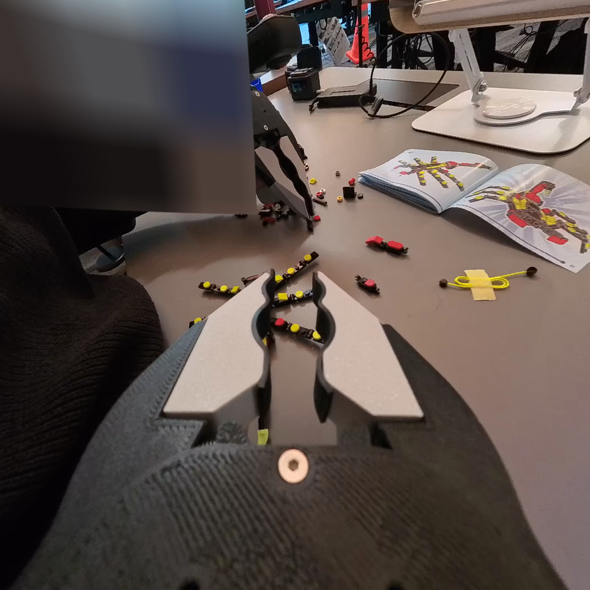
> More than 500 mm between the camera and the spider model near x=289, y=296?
no
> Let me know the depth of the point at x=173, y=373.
~73 mm
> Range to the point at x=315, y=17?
~2126 mm
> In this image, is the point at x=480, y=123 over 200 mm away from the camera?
yes
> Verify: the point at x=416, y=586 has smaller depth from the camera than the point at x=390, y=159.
yes
